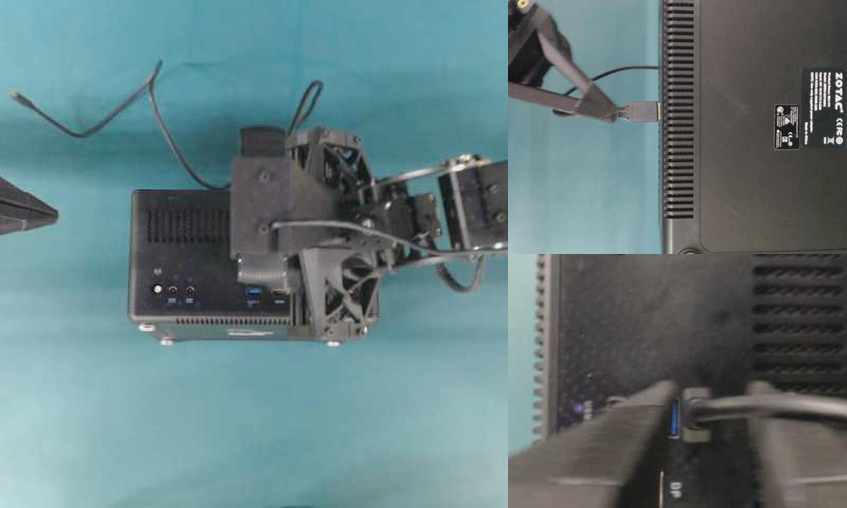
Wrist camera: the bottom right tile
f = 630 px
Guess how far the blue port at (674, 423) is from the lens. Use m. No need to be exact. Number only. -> 0.12
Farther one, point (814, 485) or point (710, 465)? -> point (710, 465)
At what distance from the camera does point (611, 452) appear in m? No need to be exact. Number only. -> 0.10
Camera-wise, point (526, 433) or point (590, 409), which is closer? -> point (590, 409)
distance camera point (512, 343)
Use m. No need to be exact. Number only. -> 0.39
